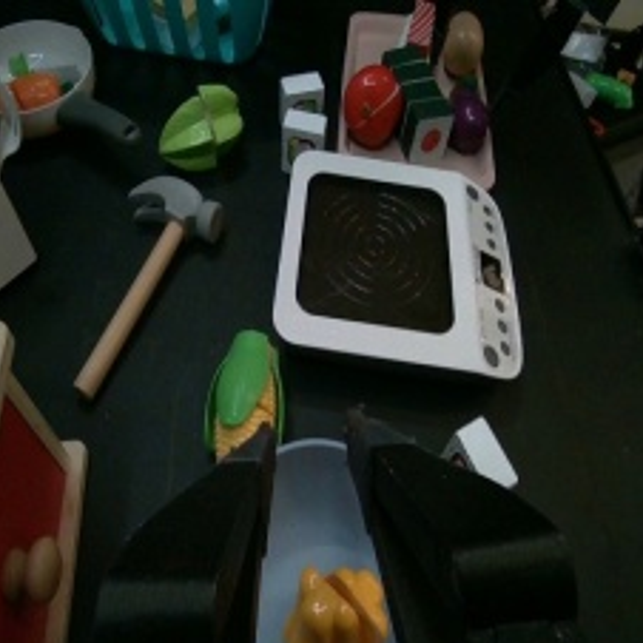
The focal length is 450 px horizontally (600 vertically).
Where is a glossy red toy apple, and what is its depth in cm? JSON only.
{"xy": [374, 103], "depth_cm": 41.0}
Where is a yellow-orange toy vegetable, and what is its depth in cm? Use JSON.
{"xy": [337, 633], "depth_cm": 20.2}
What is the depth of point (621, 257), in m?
0.390
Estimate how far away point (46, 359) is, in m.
0.326
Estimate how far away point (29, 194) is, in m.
0.391
